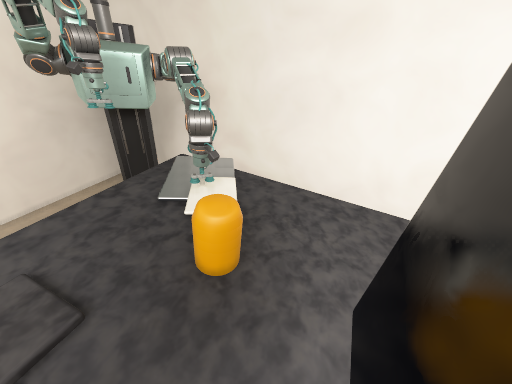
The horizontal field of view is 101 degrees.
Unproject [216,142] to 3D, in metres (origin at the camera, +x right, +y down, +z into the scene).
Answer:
(-0.299, -0.374, 1.607)

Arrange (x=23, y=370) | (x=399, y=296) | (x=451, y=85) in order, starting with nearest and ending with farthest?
1. (x=399, y=296)
2. (x=23, y=370)
3. (x=451, y=85)

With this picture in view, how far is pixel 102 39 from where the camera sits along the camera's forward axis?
0.909 meters

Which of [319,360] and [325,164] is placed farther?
[325,164]

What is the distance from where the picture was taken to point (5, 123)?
1369 mm

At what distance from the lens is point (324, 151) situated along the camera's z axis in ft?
4.325

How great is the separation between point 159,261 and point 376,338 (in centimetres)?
49.1

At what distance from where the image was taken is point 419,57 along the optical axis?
0.957 metres

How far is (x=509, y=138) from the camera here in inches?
2.96

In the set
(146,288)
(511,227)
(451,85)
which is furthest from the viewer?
(451,85)

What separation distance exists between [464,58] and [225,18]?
117.1cm

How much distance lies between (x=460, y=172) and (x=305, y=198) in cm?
71.3

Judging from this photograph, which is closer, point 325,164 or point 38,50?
point 38,50

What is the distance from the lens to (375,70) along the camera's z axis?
3.411 feet

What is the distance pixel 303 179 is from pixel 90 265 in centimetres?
123.3

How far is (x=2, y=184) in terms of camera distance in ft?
4.721

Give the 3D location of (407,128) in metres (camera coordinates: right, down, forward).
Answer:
(0.782, -0.328, 1.096)

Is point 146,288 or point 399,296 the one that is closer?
point 399,296

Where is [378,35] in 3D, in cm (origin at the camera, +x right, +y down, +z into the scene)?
(56.3, -72.0, 97.7)

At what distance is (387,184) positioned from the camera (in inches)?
49.66

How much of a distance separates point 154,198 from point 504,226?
0.767 meters

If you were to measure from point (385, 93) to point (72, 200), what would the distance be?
93.65 inches

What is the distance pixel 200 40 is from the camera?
130.5 centimetres
